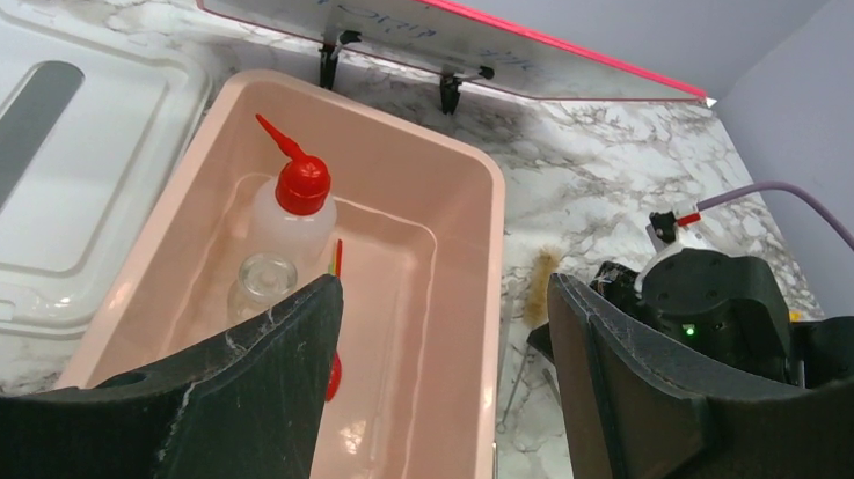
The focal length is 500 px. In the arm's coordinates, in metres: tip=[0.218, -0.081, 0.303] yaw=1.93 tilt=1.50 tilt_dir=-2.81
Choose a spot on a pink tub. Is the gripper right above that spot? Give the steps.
Pink tub: at (407, 425)
Going straight down, the gripper lands at: (293, 459)
Offset right in the picture ≈ 0.078 m
Offset up in the picture ≈ 0.027 m
Picture right, in the arm's axes = (cos(yaw), sin(yaw)) = (cos(1.93), sin(1.93)) = (-0.352, 0.936)
Picture up, in the arm's axes = (-sin(yaw), cos(yaw)) = (-0.936, -0.352)
Move = offset right × picture right + offset up × picture up = 0.078 × (-0.352, 0.936) + 0.027 × (-0.936, -0.352) = (-0.053, 0.064) m
New position = tip + move = (0.218, -0.081) + (-0.053, 0.064) = (0.165, -0.017) m
Distance to move = √((-0.053)² + 0.064²) = 0.083 m
Lined up (within 0.02 m)? 0.083 ≥ 0.02, so no
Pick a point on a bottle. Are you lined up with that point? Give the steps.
Bottle: at (294, 209)
Going straight down, the gripper lands at: (293, 459)
Offset right in the picture ≈ -0.043 m
Offset up in the picture ≈ 0.133 m
Picture right, in the arm's axes = (cos(yaw), sin(yaw)) = (cos(1.93), sin(1.93)) = (-0.352, 0.936)
Picture up, in the arm's axes = (-sin(yaw), cos(yaw)) = (-0.936, -0.352)
Move = offset right × picture right + offset up × picture up = -0.043 × (-0.352, 0.936) + 0.133 × (-0.936, -0.352) = (-0.109, -0.087) m
New position = tip + move = (0.218, -0.081) + (-0.109, -0.087) = (0.109, -0.168) m
Distance to move = √((-0.109)² + (-0.087)²) = 0.139 m
Lined up (within 0.02 m)? 0.139 ≥ 0.02, so no
